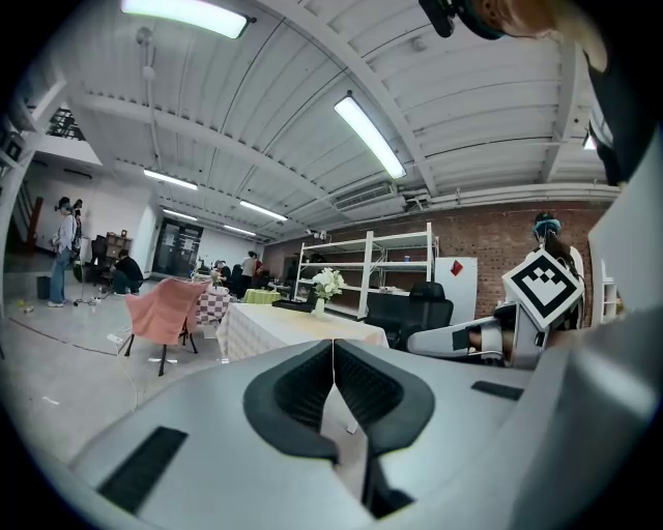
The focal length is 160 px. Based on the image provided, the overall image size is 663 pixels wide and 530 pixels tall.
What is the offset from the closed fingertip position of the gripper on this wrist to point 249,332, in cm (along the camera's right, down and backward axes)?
(-41.1, 28.2, -57.0)

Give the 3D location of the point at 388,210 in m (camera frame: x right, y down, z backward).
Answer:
(1.117, -1.053, -2.856)

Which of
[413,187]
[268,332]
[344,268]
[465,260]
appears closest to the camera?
[268,332]

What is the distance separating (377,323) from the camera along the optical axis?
184.1cm

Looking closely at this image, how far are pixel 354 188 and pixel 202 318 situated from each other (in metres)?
3.263

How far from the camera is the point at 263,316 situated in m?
0.802

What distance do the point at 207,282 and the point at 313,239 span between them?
11.448 ft

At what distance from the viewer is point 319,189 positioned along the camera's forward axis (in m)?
2.987

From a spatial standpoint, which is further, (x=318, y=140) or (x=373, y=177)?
(x=373, y=177)

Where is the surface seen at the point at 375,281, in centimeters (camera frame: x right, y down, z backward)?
(86.2, 32.4, -299.5)

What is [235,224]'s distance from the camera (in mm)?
4917

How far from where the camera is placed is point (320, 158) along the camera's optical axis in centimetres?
220.7

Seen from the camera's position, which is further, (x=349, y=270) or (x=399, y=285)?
(x=349, y=270)

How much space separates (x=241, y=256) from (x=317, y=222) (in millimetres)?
3197

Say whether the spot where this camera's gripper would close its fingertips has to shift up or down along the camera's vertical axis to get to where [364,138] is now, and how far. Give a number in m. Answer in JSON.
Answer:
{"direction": "up", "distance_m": 1.360}

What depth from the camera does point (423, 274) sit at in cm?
239.6

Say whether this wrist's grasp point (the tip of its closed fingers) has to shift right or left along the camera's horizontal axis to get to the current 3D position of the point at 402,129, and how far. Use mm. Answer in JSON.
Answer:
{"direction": "right", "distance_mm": 763}

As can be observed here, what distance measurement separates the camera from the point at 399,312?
1730 millimetres

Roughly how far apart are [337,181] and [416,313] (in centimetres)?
255.8

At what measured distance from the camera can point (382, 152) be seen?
1483mm

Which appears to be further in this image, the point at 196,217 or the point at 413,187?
the point at 196,217

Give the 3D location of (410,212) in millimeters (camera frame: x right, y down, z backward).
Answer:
(1477, -971, -2661)

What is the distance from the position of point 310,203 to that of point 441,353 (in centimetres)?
363.0

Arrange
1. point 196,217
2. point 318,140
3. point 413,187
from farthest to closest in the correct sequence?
point 196,217
point 413,187
point 318,140

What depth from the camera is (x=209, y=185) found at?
302.7 cm

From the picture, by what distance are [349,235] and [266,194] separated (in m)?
2.257

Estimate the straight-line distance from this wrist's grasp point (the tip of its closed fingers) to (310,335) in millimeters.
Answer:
575
